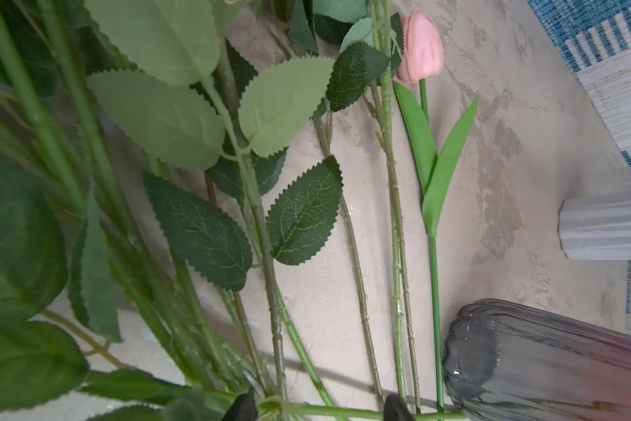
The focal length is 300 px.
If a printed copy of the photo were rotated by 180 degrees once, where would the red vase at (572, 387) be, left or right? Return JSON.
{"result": "left"}
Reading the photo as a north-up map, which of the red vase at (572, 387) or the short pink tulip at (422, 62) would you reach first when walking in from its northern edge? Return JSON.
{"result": "the short pink tulip"}
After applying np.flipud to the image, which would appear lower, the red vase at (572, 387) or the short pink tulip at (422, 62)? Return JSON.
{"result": "the short pink tulip"}
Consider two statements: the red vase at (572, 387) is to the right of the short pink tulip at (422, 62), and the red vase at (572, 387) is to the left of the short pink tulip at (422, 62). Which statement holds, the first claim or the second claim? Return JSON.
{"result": "the first claim"}
